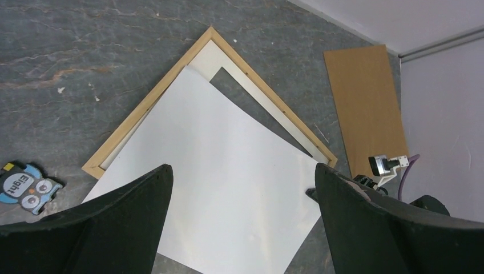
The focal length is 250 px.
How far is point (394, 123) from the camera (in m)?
0.798
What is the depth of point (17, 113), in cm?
33.8
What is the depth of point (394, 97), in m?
0.807
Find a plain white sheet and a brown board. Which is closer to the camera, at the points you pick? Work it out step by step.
Plain white sheet: at (242, 216), depth ≈ 50.3 cm
Brown board: at (358, 65), depth ≈ 72.3 cm
Depths: 50.3 < 72.3
Closer to the camera: plain white sheet
